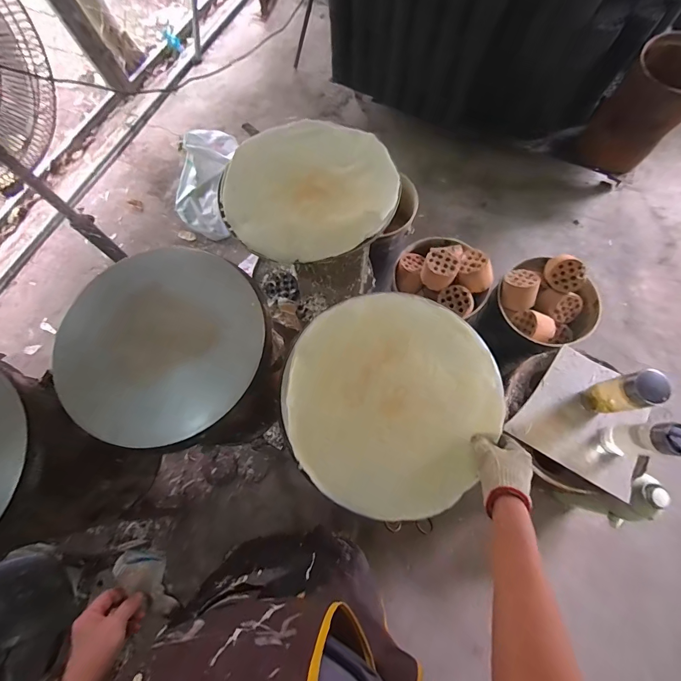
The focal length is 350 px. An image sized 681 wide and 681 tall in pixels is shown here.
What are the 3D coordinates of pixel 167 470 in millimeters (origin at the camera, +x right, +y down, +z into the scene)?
(-664, 500, 1363)

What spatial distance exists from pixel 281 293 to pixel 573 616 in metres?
1.62

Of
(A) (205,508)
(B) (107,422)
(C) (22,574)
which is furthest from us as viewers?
(A) (205,508)

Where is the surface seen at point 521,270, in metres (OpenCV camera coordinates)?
(0.568, -0.218, 1.111)

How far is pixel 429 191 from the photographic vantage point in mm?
1717

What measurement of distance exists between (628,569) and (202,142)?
8.136 ft

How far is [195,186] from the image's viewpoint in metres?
1.67

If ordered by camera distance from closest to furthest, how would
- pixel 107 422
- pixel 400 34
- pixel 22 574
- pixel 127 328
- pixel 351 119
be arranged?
pixel 107 422, pixel 127 328, pixel 22 574, pixel 400 34, pixel 351 119

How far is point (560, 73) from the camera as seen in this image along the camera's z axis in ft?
4.72

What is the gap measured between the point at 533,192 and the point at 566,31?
630 millimetres

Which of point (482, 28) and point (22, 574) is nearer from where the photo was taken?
point (22, 574)

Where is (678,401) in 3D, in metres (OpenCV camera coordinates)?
(1.427, 0.259, 1.497)

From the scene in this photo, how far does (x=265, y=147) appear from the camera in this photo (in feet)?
2.67

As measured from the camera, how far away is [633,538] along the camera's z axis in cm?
136.0

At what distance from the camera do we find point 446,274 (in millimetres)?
1006

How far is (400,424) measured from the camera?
0.63 m

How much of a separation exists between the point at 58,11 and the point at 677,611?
12.604 feet

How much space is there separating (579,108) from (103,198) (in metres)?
2.30

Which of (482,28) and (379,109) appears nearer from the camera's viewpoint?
(482,28)

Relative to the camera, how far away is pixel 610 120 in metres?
1.53

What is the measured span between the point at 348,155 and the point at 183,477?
50.95 inches

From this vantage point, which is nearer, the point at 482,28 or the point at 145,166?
the point at 482,28

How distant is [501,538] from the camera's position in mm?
445
